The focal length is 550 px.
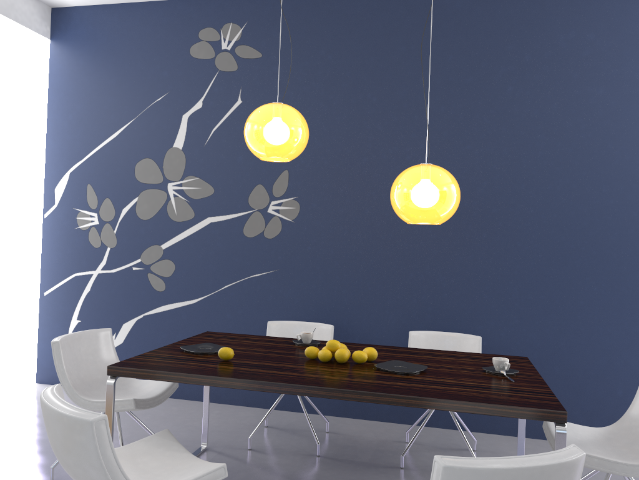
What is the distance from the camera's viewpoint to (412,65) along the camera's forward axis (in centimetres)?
440

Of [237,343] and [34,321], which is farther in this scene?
[34,321]

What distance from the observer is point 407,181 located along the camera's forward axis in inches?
108

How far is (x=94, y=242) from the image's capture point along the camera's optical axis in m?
5.03

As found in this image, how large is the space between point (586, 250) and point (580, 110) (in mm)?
1041

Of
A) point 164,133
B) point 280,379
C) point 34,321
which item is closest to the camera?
point 280,379

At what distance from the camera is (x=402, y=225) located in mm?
4406

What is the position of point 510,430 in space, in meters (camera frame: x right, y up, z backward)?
(1.45, -1.44, -4.20)

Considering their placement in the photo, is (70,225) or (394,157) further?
(70,225)

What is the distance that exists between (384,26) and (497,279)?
2197 mm

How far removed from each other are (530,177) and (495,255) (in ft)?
2.13

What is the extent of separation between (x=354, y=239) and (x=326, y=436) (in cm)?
153

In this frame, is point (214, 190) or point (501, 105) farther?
point (214, 190)

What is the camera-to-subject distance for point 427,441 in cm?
402

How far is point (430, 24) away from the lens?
4.38 metres

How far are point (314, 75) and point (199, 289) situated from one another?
2.05 m

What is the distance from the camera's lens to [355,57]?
4512 millimetres

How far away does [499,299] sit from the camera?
4.23 meters

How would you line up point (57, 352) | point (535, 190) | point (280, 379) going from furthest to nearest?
point (535, 190) → point (57, 352) → point (280, 379)

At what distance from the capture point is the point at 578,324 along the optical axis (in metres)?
4.10

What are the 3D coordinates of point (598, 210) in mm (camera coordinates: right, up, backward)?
(2058, 214, -4079)

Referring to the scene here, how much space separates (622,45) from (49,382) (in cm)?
556

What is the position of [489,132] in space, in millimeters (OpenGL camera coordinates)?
(1311, 830, -4266)
